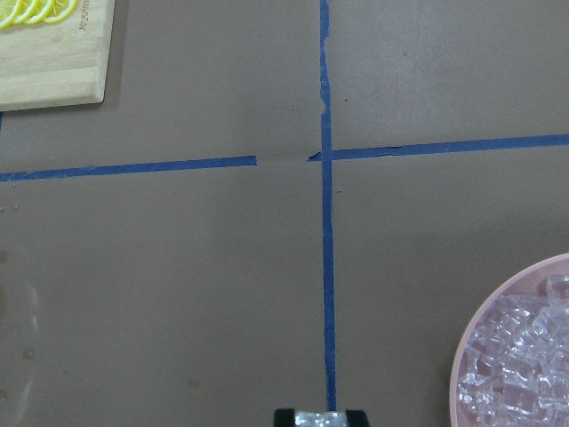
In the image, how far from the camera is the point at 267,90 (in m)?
0.440

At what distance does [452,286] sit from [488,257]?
0.041 m

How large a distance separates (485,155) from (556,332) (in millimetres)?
165

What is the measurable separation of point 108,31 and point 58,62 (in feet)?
0.227

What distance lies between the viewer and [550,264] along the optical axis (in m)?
0.265

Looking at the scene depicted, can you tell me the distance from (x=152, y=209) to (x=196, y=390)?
0.615 feet

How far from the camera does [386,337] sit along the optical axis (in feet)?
1.204

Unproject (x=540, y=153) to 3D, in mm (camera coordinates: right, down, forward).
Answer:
(232, -54, 374)

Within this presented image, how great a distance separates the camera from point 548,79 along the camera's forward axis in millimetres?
386

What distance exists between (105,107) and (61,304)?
8.84 inches

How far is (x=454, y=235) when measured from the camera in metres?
0.374

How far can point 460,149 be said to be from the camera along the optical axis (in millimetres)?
388

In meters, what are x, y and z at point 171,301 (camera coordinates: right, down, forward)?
(-0.115, 0.089, 0.412)

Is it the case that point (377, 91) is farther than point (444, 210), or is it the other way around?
point (377, 91)

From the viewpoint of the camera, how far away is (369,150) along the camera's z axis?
1.329 feet

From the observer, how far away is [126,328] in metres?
0.415

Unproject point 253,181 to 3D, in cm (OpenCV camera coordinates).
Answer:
(-3.3, -3.1, 42.2)

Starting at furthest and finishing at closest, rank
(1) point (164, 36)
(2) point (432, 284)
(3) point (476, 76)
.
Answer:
(1) point (164, 36)
(3) point (476, 76)
(2) point (432, 284)

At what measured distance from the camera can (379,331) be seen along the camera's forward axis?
0.369 m

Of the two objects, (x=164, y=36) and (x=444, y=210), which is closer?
(x=444, y=210)

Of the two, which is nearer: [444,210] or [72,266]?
[444,210]

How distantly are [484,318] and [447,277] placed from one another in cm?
7.1

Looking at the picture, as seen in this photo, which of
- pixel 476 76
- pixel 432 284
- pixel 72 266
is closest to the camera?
pixel 432 284
